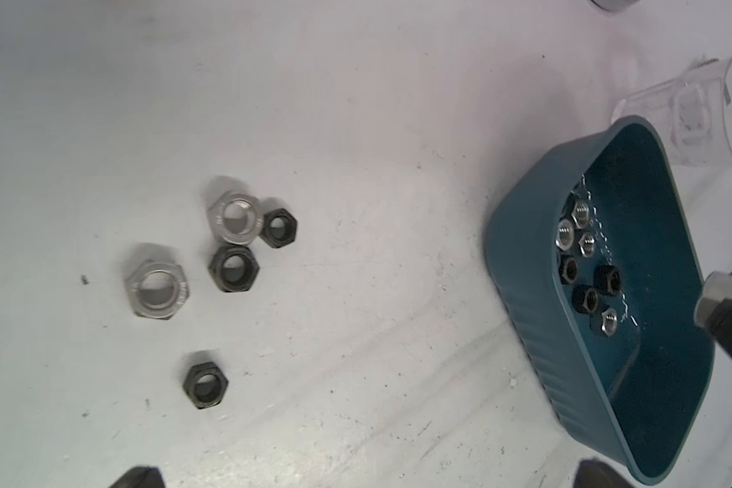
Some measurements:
Is the silver nut at 233,214 leftward or rightward of the gripper?

left

Tell me how far the end effector's fingertips are from the teal storage box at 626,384.

39.7cm

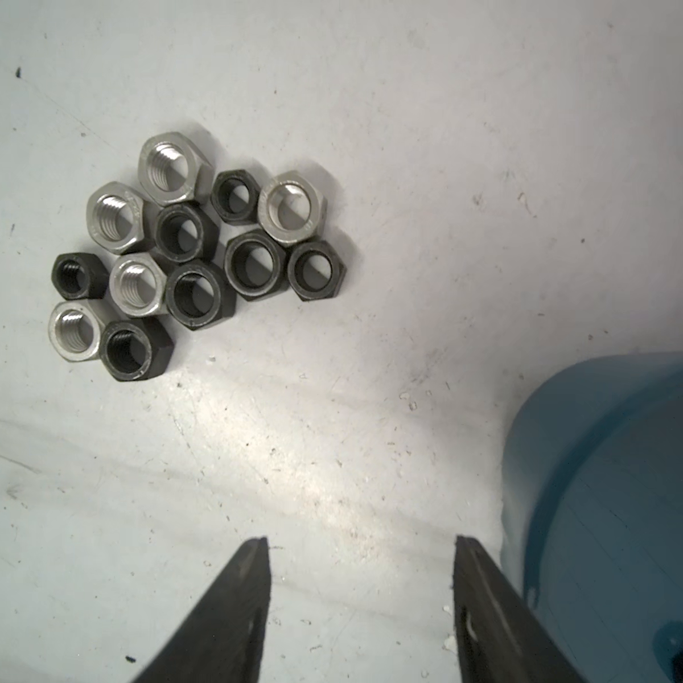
Is the black nut at 138,345 leftward or rightward of the gripper?

left

Tell me how far the end effector's fingertips are from the silver nut at 115,205.

15.6cm

